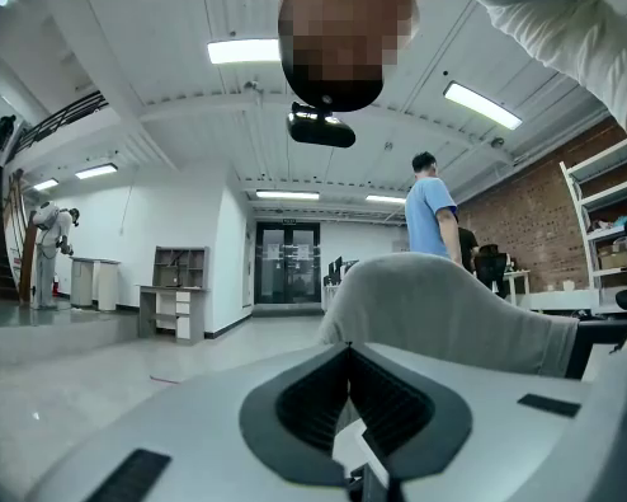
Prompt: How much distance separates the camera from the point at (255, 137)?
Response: Approx. 2.63 m.

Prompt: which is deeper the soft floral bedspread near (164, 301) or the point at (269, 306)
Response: I don't see the soft floral bedspread anywhere in the frame.

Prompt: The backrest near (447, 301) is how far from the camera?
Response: Approx. 0.31 m.

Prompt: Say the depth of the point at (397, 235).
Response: Approx. 4.86 m.

